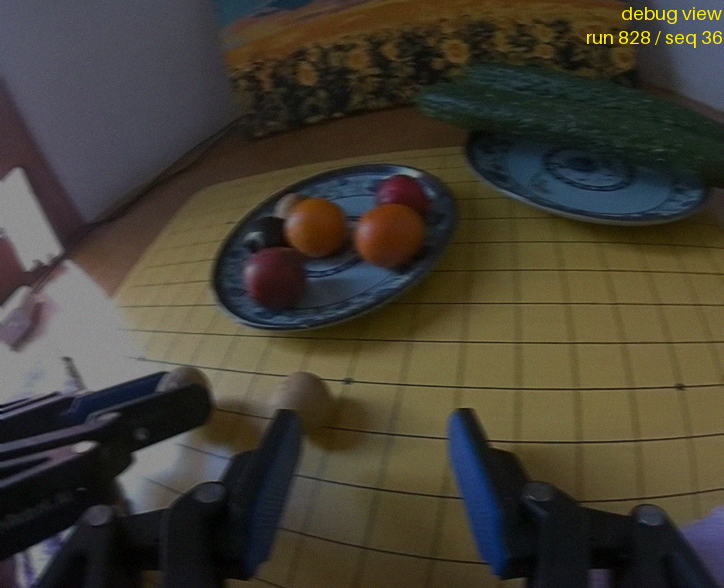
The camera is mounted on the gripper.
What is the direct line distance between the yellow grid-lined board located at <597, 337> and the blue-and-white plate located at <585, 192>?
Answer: Looks like 10.7 cm.
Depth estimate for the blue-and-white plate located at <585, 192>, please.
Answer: Looks like 20.3 cm.
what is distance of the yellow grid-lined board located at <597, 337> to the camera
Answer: The camera is 14.2 cm from the yellow grid-lined board located at <597, 337>.
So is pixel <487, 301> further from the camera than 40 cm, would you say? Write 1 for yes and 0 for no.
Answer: 0
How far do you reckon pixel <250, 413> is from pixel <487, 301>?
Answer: They're about 11.9 cm apart.
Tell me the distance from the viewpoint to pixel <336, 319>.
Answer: Pixel <336, 319> sits about 16.8 cm away.
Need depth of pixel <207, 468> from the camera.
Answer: Approximately 14.8 cm.
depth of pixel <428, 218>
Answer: Maybe 21.7 cm.
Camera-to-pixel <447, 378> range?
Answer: Close to 15.1 cm.
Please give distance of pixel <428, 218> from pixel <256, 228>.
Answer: 10.0 cm or so.
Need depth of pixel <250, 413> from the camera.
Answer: About 16.3 cm from the camera.
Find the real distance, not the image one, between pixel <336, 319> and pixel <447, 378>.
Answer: I get 5.4 cm.
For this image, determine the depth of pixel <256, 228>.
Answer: Approximately 22.2 cm.
